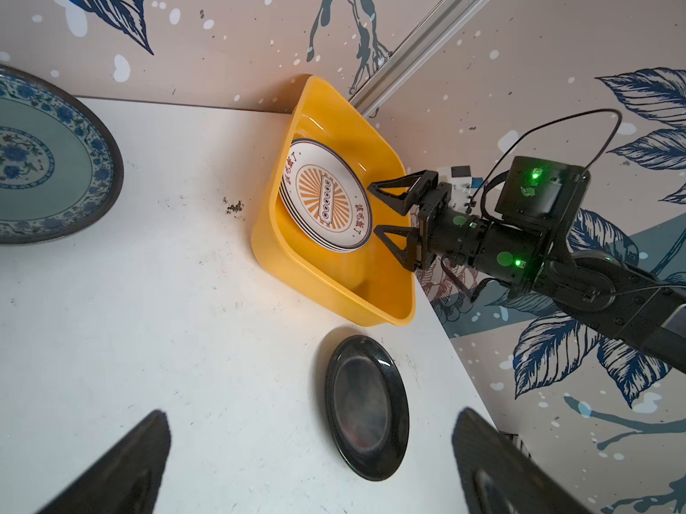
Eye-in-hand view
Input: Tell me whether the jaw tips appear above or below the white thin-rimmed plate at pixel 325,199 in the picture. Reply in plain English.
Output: The jaw tips appear below the white thin-rimmed plate at pixel 325,199 in the picture.
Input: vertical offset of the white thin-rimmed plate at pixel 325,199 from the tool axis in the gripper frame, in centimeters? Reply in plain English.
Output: The up/down offset of the white thin-rimmed plate at pixel 325,199 from the tool axis, in the end effector's frame, is 4.8 cm down.
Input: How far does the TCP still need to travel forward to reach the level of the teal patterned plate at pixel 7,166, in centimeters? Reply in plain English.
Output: Close to 17.7 cm.
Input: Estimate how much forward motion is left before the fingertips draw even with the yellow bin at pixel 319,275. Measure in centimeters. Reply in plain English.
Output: Approx. 20.9 cm.
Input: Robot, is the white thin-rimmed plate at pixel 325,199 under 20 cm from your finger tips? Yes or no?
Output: No.
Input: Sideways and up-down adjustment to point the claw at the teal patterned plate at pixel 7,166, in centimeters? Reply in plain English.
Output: I'd say 23.4 cm left and 4.0 cm up.
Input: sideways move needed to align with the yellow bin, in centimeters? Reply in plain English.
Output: 1.3 cm right to line up with the yellow bin.
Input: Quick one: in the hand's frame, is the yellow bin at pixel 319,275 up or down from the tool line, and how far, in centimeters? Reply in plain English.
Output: For the arm to point straight at the yellow bin at pixel 319,275, its up/down shift in the gripper's frame is 7.2 cm down.
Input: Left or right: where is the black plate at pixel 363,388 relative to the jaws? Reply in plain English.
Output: That's right.
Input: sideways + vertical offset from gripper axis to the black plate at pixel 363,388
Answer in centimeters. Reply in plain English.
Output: The alignment correction needed for the black plate at pixel 363,388 in the tool frame is 7.1 cm right and 22.8 cm down.
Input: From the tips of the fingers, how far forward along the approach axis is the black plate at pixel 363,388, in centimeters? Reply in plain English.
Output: About 20.5 cm along the axis.
